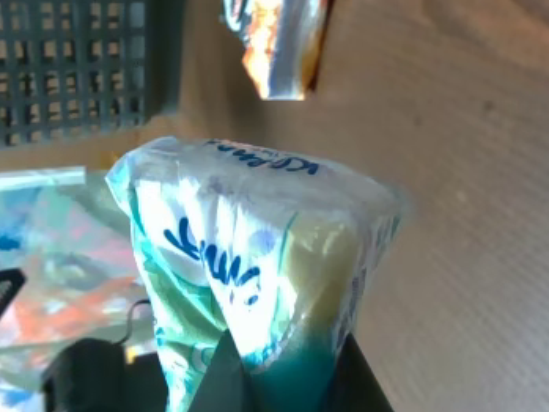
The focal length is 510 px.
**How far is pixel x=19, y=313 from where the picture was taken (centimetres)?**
Approximately 110.7 cm.

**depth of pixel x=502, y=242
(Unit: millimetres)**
Approximately 174 mm.

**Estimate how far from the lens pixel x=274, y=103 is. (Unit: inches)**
Approximately 13.3 in.

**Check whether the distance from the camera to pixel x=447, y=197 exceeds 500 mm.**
No.

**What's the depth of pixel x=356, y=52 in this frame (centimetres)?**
Approximately 24.1 cm.

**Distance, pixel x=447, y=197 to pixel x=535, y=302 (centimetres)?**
Approximately 4.9 cm.

